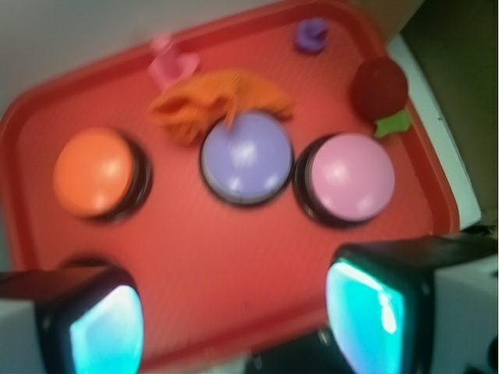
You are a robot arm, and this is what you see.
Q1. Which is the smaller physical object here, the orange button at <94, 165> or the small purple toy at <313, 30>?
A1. The small purple toy

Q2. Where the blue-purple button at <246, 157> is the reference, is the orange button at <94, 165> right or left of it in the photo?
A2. Left

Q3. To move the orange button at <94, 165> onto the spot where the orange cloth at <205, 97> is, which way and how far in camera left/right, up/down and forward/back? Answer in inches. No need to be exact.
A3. Right 4 inches, up 2 inches, back 1 inch

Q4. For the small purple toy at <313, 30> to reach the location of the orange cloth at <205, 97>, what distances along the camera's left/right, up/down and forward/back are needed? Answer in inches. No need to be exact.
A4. Left 4 inches, down 3 inches, back 2 inches

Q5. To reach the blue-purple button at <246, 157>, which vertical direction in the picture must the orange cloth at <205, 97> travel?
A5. Down

